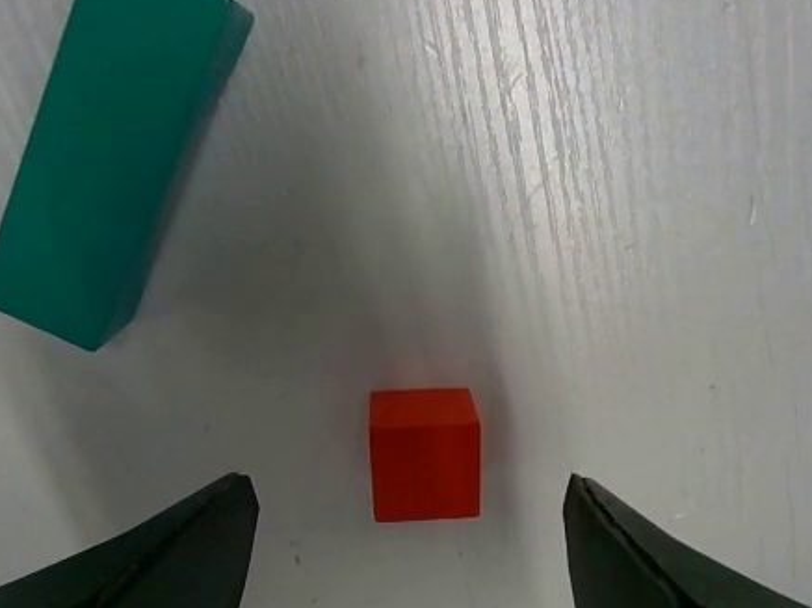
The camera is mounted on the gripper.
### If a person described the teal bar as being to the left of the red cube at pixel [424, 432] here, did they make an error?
no

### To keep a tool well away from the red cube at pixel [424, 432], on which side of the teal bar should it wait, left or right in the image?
left

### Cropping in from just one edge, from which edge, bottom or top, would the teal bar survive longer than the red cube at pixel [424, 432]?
bottom

